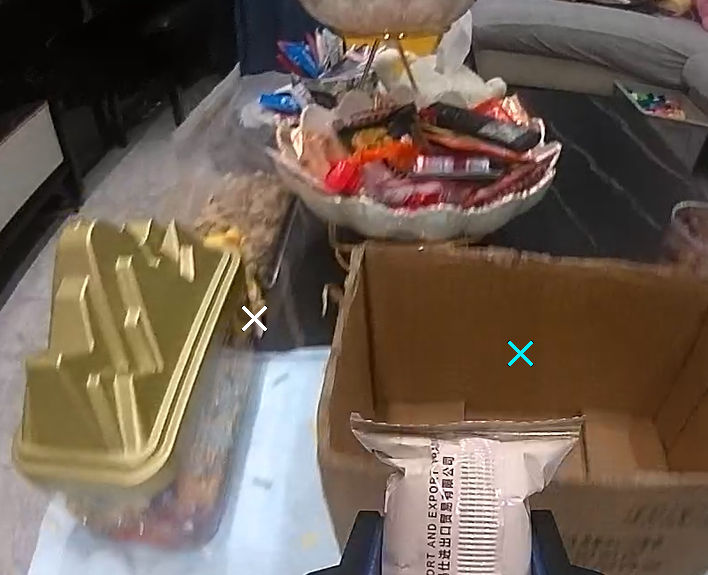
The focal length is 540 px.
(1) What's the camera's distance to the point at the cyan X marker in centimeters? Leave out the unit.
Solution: 35.0
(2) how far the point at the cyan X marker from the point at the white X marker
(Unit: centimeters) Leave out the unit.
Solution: 24.6
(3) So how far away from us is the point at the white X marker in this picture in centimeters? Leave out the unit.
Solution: 48.9
